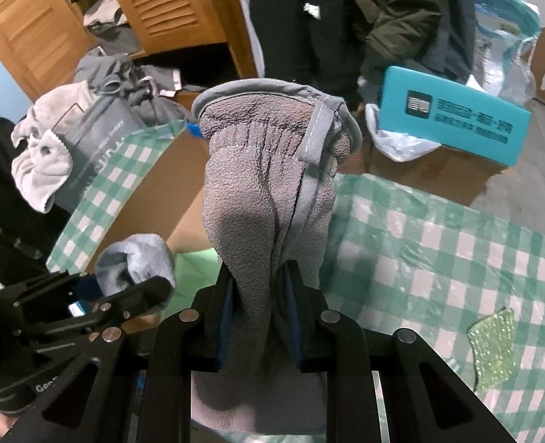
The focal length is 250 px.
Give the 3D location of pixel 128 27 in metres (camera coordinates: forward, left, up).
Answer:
(0.674, 0.570, 0.771)

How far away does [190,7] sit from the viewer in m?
0.499

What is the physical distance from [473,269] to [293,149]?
33.7 centimetres

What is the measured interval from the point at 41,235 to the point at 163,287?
2.428ft

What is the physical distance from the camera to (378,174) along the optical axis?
2.074ft

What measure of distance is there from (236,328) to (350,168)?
743 millimetres

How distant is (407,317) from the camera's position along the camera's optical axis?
275mm

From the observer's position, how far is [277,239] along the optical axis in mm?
113

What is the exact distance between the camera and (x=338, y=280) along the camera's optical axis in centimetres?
30.1

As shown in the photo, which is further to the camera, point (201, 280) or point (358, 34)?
point (358, 34)

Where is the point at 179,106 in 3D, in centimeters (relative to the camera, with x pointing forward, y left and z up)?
(91.6, 37.8, 46.6)

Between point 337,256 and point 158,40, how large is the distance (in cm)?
87.9

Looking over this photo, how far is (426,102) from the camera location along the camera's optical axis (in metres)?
0.383

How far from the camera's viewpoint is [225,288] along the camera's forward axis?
0.095 m

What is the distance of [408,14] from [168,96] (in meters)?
0.918

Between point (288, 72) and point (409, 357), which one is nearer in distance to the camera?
point (409, 357)

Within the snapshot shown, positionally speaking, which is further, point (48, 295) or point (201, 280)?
point (201, 280)

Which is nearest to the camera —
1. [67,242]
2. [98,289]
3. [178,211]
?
[98,289]

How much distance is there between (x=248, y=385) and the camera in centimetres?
10.7

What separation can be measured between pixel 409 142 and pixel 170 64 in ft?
3.180

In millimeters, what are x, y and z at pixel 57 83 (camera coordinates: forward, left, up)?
(668, 918, 576)

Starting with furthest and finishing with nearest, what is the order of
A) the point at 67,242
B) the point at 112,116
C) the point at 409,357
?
the point at 112,116, the point at 67,242, the point at 409,357

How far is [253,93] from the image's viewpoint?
103 millimetres
